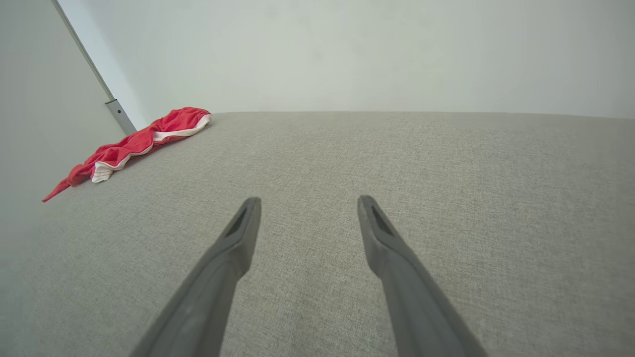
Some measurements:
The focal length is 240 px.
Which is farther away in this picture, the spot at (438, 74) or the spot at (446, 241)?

The spot at (438, 74).

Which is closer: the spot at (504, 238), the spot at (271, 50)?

The spot at (504, 238).

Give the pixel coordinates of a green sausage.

Green sausage not found.

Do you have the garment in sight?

Yes.

